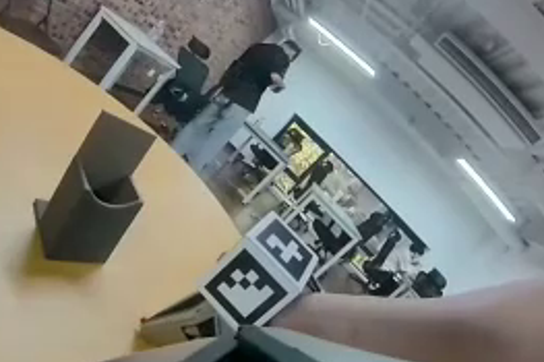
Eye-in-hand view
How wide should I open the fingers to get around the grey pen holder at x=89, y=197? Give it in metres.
0.083 m
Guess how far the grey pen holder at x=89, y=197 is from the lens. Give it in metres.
0.279 m
